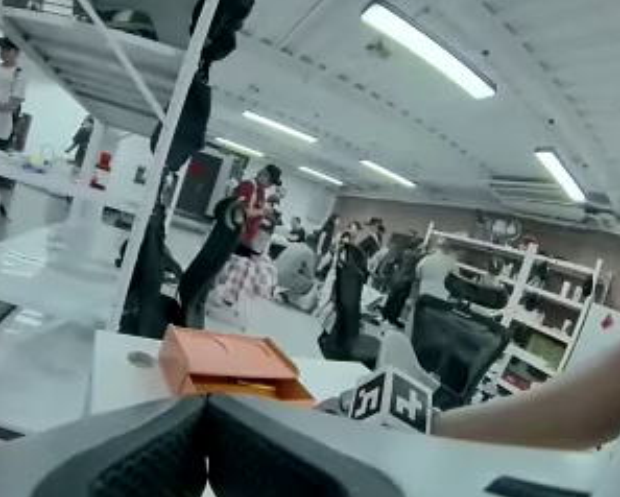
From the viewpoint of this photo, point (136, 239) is 71.1 centimeters away.
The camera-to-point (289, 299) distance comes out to 463.1 centimeters.
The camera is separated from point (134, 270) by 76.3 centimeters.
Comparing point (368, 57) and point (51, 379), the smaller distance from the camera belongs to point (51, 379).
